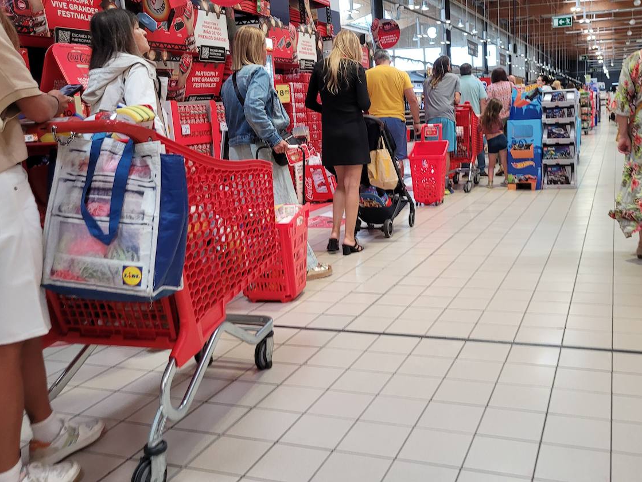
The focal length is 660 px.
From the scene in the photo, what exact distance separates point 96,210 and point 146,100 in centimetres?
107

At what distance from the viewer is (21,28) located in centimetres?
383

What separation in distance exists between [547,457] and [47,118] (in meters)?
1.87

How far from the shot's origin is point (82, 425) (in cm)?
240

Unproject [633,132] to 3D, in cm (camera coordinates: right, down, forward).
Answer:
(214, -74, 449)

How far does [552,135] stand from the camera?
8695 millimetres

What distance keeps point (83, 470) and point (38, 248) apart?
83cm

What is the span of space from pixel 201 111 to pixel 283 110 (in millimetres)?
1452

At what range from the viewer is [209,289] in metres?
2.35

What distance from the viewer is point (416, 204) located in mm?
7940

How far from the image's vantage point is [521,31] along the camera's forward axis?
34601 mm

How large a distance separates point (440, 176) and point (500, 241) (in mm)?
2125

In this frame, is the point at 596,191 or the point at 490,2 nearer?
the point at 596,191

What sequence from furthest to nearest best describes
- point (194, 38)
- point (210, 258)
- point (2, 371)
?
point (194, 38) → point (210, 258) → point (2, 371)

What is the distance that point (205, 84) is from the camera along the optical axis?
5858mm

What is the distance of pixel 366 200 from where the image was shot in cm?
604

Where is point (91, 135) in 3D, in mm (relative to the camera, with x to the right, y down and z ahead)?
(-845, -389, 2458)

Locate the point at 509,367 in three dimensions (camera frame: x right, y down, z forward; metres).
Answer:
(0.83, 0.56, 2.88)

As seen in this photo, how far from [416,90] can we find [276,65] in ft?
29.3

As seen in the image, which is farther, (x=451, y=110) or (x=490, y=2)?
(x=490, y=2)

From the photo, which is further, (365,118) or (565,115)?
(565,115)

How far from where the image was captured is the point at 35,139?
229 cm

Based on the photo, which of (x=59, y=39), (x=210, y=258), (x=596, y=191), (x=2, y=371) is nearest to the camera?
(x=2, y=371)
